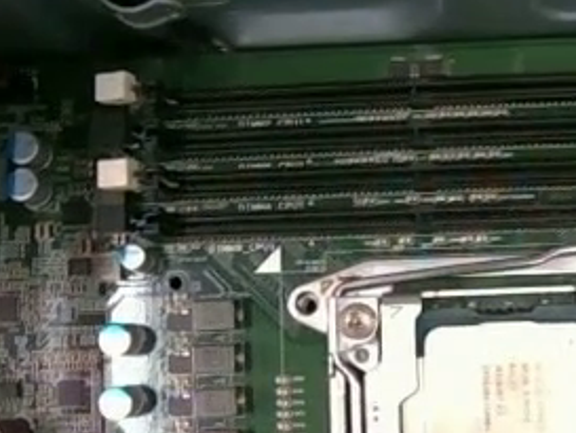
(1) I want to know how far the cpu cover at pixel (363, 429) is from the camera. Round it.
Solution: 19 cm
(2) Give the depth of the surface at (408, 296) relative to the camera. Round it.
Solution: 19 cm
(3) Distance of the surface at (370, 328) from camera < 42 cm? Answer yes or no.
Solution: yes
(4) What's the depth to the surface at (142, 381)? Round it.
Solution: 21 cm
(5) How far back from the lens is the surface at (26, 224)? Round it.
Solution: 22 cm
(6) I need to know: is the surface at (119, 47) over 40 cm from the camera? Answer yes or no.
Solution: no
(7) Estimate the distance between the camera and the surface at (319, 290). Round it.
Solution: 20 cm
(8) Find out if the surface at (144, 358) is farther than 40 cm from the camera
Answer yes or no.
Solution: no
